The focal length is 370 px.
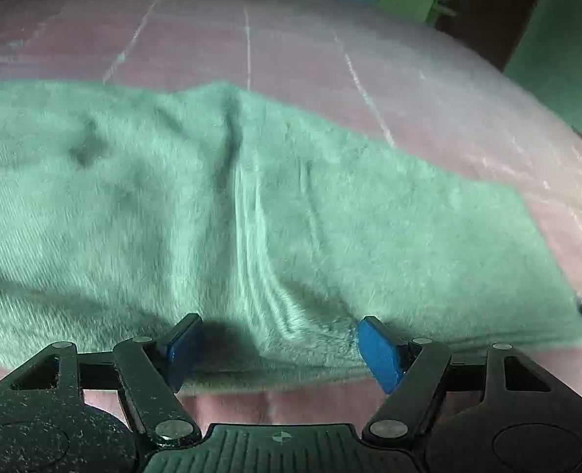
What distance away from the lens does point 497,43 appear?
7.598 feet

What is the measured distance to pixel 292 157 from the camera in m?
0.23

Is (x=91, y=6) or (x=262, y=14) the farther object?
(x=262, y=14)

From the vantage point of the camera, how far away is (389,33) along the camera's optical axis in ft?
2.32

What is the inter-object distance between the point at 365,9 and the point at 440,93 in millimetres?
645

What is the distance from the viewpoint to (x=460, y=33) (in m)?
2.24

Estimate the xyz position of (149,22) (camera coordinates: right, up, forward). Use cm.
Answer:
(-18.0, 27.6, 38.8)

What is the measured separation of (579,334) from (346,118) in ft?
0.90

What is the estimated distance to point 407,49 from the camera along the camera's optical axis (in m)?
0.63

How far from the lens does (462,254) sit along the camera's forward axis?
8.55 inches

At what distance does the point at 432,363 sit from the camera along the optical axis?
0.09 m

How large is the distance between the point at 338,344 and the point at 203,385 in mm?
56

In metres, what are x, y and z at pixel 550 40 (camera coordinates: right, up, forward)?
(2.037, 1.520, 2.003)

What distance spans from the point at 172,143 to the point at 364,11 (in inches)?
36.26

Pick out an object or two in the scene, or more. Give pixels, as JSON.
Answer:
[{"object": "grey-green woven cloth pants", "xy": [194, 210]}]

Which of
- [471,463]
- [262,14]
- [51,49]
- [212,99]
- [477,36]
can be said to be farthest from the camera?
[477,36]

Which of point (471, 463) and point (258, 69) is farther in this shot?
point (258, 69)

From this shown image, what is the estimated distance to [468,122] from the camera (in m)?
0.44
